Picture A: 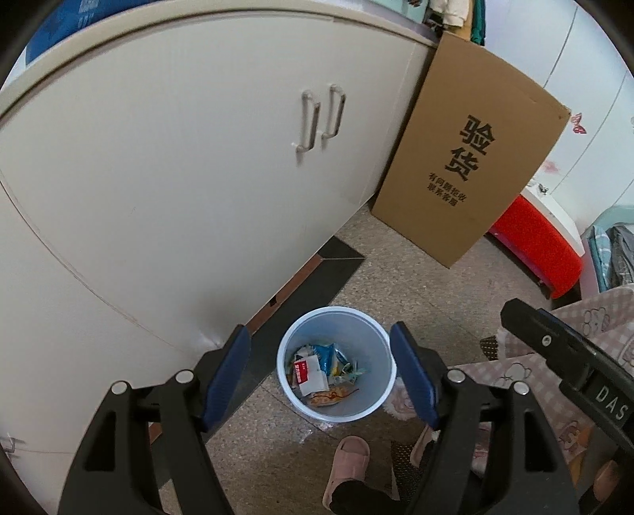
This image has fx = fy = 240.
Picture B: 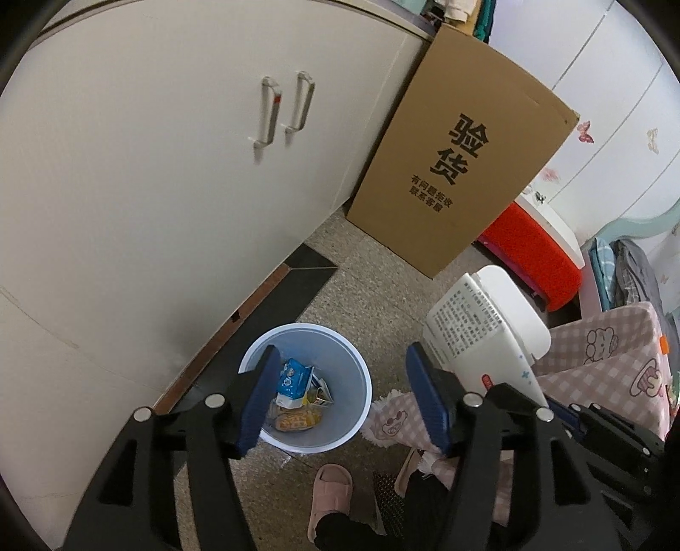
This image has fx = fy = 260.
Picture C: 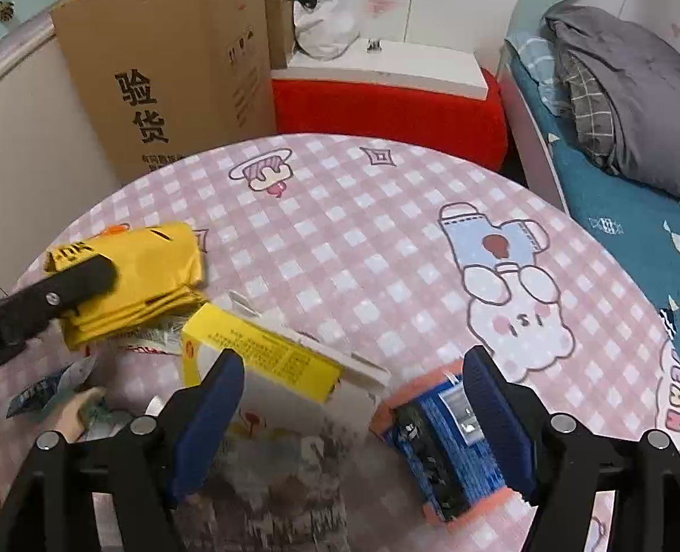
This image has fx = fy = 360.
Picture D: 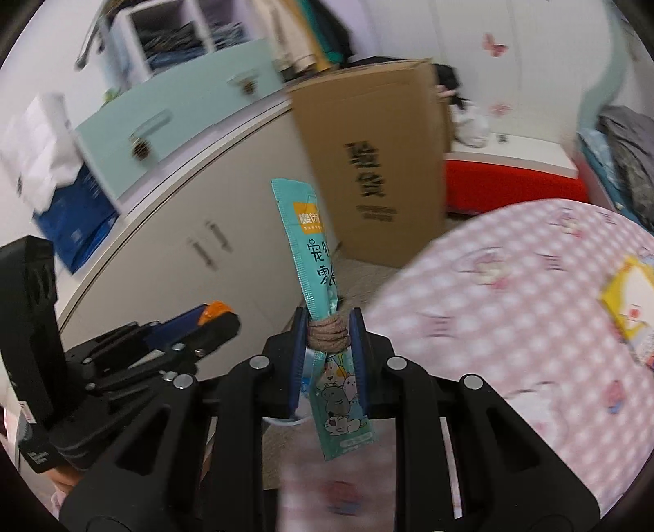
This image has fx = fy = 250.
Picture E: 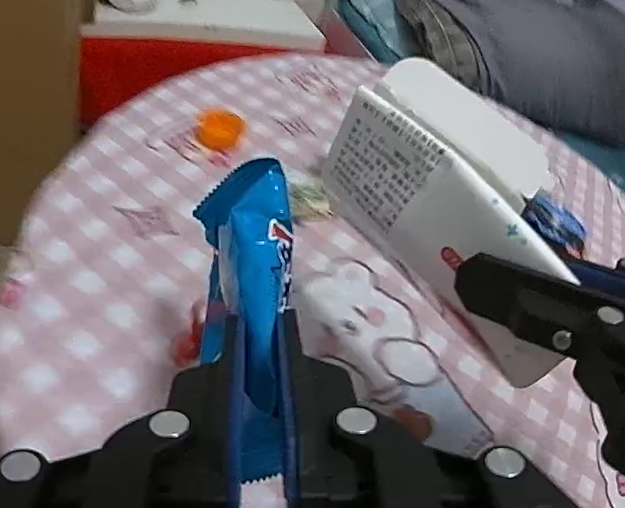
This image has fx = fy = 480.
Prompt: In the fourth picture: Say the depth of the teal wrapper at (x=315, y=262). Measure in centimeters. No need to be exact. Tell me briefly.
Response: I'd say 10 cm.

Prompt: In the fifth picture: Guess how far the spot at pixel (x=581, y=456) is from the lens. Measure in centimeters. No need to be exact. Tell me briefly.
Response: Somewhere near 22 cm.

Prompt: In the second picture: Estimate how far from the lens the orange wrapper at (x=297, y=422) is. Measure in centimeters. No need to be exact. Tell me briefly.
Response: Estimated at 58 cm.

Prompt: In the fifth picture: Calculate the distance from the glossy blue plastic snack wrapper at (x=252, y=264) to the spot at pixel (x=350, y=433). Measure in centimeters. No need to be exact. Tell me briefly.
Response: Estimated: 6 cm.

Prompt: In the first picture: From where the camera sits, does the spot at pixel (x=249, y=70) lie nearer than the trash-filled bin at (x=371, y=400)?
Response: Yes

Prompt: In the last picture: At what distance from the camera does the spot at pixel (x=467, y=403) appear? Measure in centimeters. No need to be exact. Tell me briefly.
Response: Roughly 22 cm from the viewpoint.

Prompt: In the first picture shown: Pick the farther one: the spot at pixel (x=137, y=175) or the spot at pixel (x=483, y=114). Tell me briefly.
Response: It's the spot at pixel (x=483, y=114).

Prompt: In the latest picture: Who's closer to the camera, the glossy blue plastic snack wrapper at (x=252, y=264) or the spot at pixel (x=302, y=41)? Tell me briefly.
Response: The nearer one is the glossy blue plastic snack wrapper at (x=252, y=264).

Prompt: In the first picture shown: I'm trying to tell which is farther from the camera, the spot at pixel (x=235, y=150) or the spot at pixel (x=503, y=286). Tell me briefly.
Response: It would be the spot at pixel (x=503, y=286).

